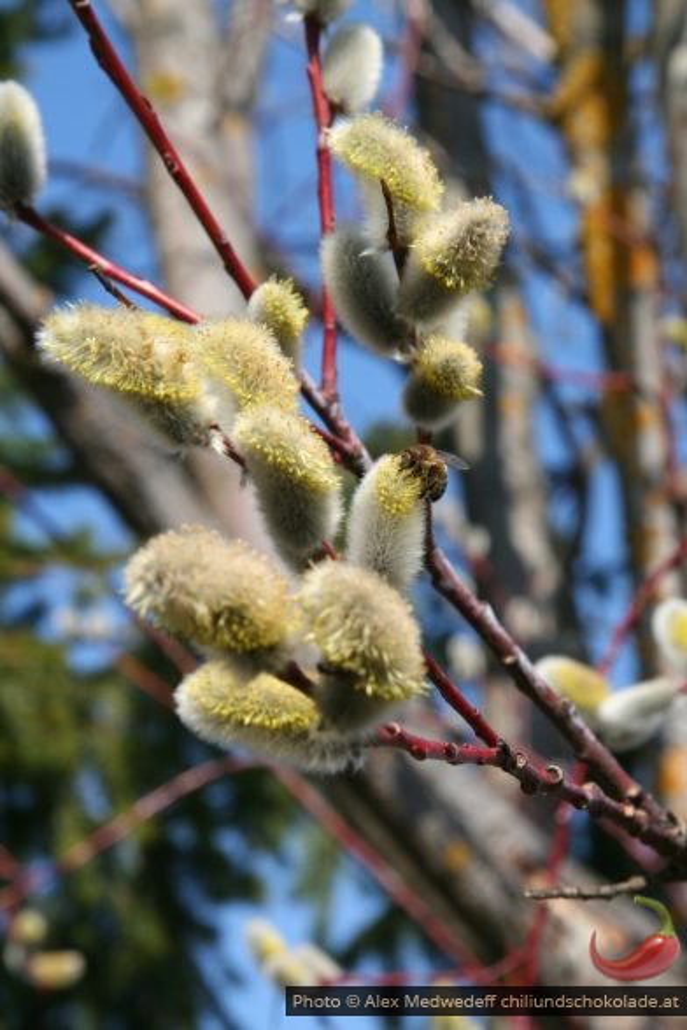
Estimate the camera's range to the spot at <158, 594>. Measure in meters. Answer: around 0.43 meters
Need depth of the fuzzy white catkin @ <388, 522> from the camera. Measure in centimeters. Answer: around 48 centimeters
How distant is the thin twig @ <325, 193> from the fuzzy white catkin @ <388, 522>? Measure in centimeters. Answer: around 13 centimeters
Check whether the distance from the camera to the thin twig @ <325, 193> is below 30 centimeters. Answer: no
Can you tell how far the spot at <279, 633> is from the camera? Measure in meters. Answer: around 0.43 meters
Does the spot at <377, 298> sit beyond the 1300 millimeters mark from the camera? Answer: no
